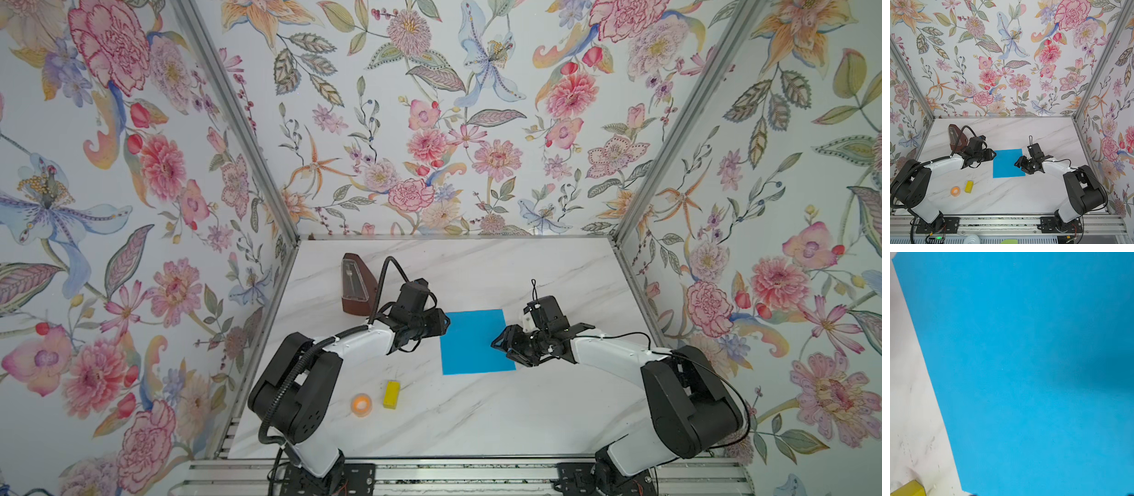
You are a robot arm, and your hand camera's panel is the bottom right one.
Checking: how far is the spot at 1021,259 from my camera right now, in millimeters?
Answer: The spot at 1021,259 appears at a camera distance of 121 mm.
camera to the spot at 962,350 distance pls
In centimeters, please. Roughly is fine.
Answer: From the viewpoint of this photo, the spot at 962,350 is 18 cm away.
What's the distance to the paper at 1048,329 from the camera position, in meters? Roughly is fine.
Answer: The paper at 1048,329 lies at roughly 0.12 m from the camera.
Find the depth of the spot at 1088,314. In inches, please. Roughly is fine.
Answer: From where the picture was taken, the spot at 1088,314 is about 4 in away.
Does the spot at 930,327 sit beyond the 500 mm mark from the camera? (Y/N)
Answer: N
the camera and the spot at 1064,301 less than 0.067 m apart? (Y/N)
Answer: N
